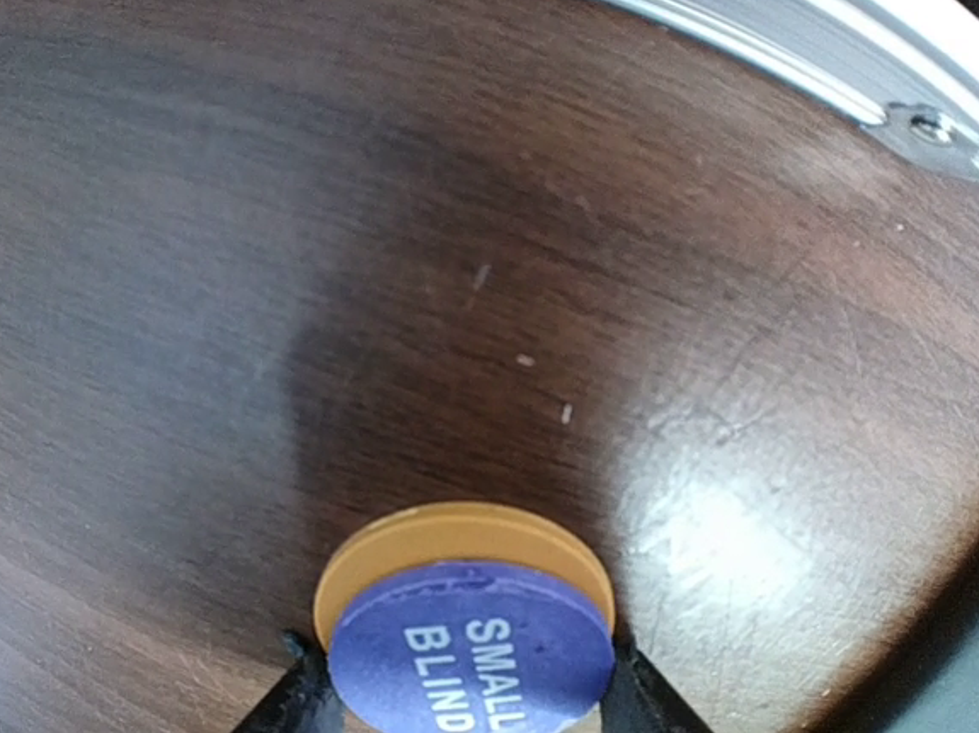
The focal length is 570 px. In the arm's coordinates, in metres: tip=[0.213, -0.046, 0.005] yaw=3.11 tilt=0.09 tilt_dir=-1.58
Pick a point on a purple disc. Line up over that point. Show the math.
Purple disc: at (457, 655)
Where the gripper would land: (472, 674)
Offset right in the image ≈ -0.002 m
Offset up in the image ≈ 0.016 m
Image right, in the arm's axes = (cos(yaw), sin(yaw)) = (cos(3.11), sin(3.11)) = (-1.000, 0.032)
Image up, in the arm's axes = (-sin(yaw), cos(yaw)) = (-0.032, -1.000)
Move = offset right · image right + offset up · image up = -0.002 · (-1.000, 0.032) + 0.016 · (-0.032, -1.000) = (0.001, -0.016) m
New position = tip + move = (0.213, -0.046) + (0.001, -0.016) = (0.214, -0.062) m
Distance to move = √(0.001² + (-0.016)²) = 0.016 m
Lined up before moving (within 0.02 m)? 0.016 < 0.02, so yes
